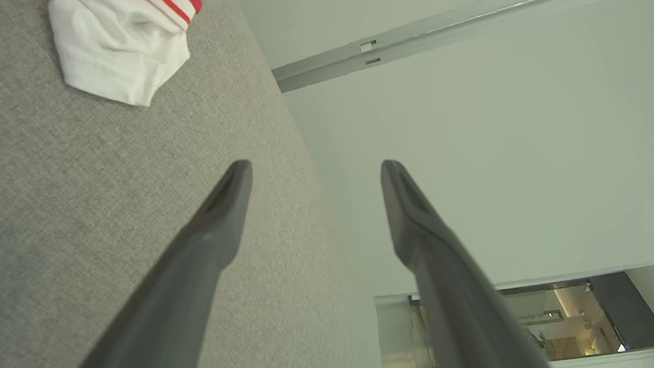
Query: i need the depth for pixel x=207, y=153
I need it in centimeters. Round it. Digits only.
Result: 24
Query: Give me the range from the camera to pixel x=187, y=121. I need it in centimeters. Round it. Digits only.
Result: 22
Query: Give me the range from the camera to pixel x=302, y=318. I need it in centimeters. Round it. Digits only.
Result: 34
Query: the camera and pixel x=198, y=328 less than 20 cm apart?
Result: yes
